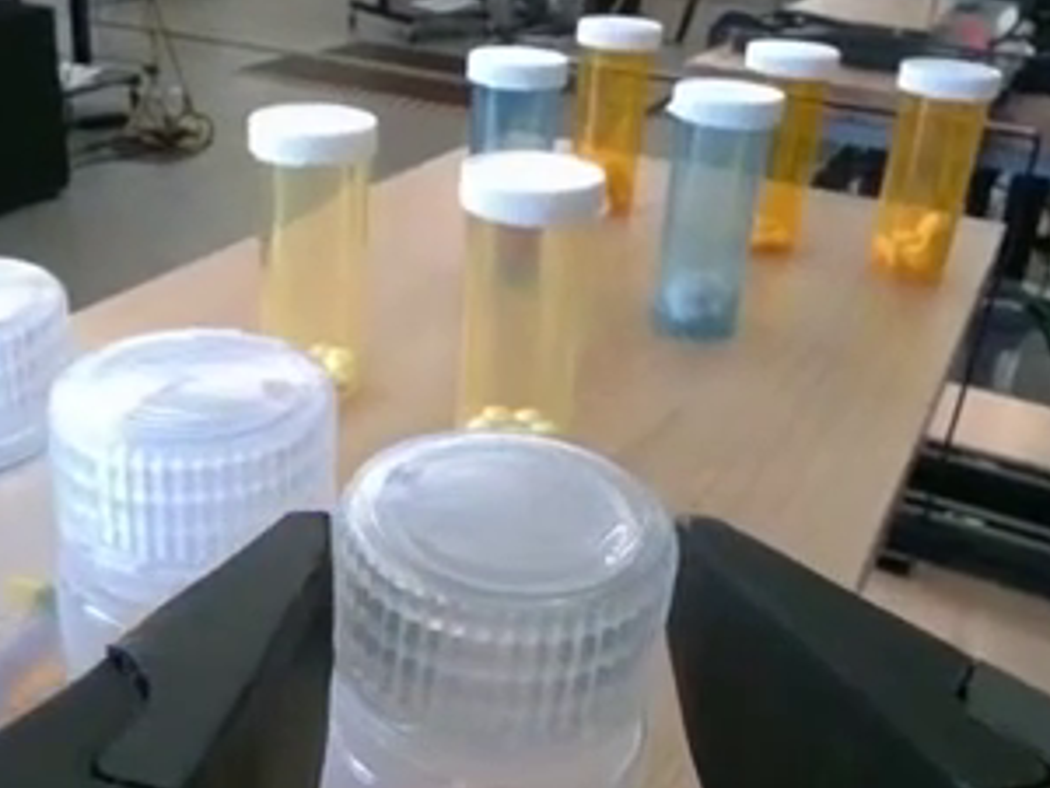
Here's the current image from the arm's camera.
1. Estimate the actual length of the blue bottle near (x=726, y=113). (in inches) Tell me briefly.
Looks like 2.5 in.
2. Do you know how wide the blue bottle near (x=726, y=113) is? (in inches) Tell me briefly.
0.9 in
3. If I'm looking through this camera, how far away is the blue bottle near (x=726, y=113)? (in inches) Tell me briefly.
Around 10.7 in.
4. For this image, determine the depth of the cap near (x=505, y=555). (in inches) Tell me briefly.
That's 4.0 in.
